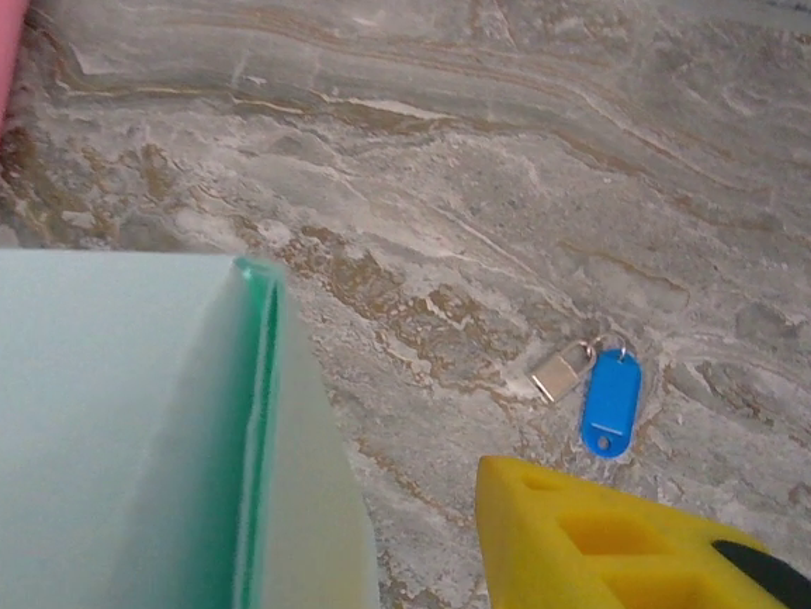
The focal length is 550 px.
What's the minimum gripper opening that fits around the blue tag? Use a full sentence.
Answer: Edge to edge, the blue tag spans 23 millimetres.
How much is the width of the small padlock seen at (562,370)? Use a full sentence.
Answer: The small padlock seen at (562,370) has a width of 16 millimetres.
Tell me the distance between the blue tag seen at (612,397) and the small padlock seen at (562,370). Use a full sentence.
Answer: A straight line from the blue tag seen at (612,397) to the small padlock seen at (562,370) would be 24 millimetres long.
